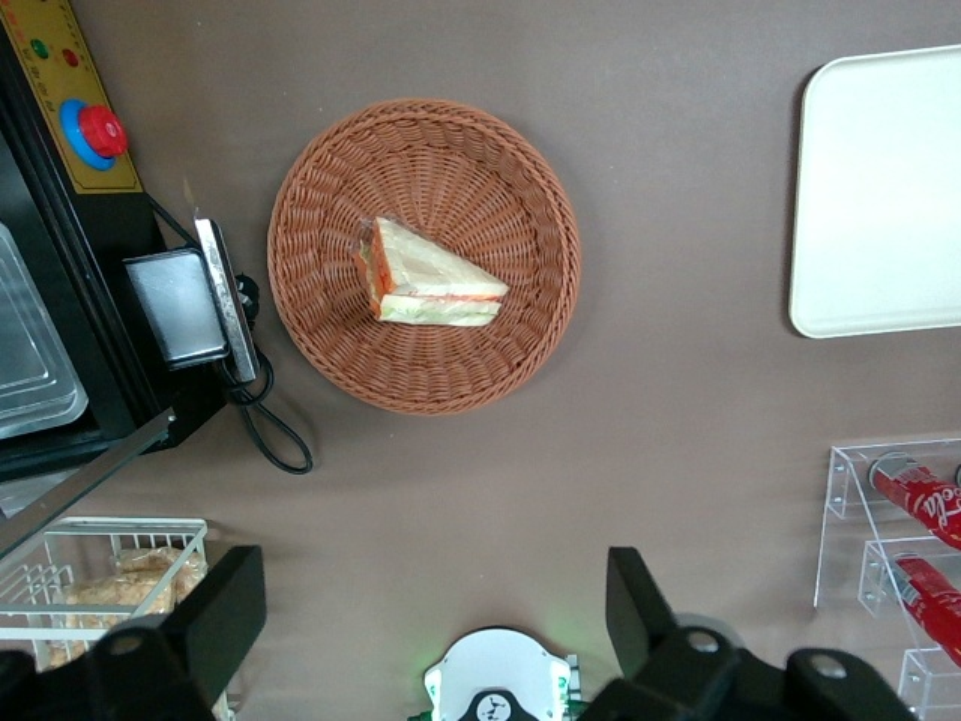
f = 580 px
Input: Find the depth of the sandwich at [437, 277]. Answer in a sentence.
Output: In this image, the depth of the sandwich at [437, 277] is roughly 50.8 cm.
Input: Estimate the round reddish-brown wicker basket at [331, 197]'s real width, not how big it looks in the image. Answer in a sentence.
Output: The round reddish-brown wicker basket at [331, 197] has a width of 29.0 cm.
Input: Depth estimate for the round reddish-brown wicker basket at [331, 197], please. Answer in a sentence.
Output: In camera coordinates, the round reddish-brown wicker basket at [331, 197] has a depth of 56.1 cm.
Input: How long is it, the sandwich at [437, 277]? Answer in a sentence.
Output: At full length, the sandwich at [437, 277] measures close to 13.8 cm.
Input: From this vantage point, how far off is the cream tray at [885, 197]? Answer in a sentence.
Output: The camera is separated from the cream tray at [885, 197] by 56.5 cm.
